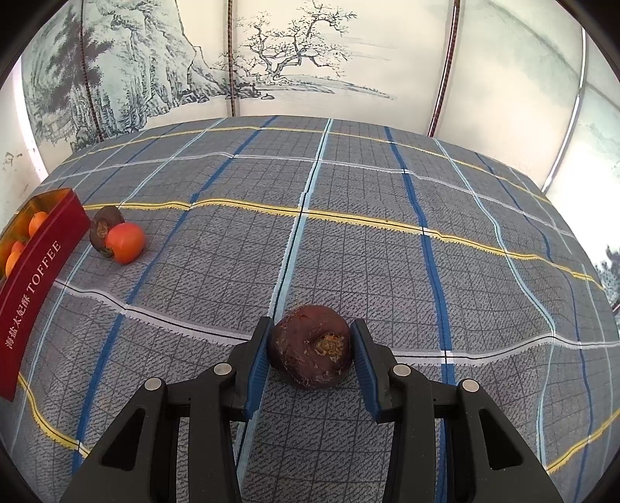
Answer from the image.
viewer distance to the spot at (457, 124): 0.424 meters
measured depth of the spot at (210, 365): 0.110 meters
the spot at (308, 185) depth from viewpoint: 0.222 meters
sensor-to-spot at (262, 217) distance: 0.188 meters
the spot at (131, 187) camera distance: 0.222 meters
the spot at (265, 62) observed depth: 0.391 meters
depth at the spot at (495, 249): 0.182 meters
